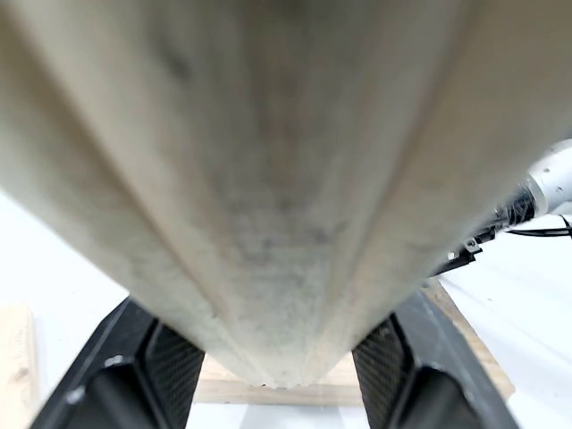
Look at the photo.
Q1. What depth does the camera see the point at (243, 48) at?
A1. 0.030 metres.

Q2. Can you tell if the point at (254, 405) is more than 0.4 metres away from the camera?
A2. No.

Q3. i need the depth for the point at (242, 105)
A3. 0.034 metres.

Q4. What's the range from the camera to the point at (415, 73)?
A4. 0.033 metres.

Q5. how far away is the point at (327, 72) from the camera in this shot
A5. 0.032 metres.

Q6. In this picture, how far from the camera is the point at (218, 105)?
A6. 0.034 metres.

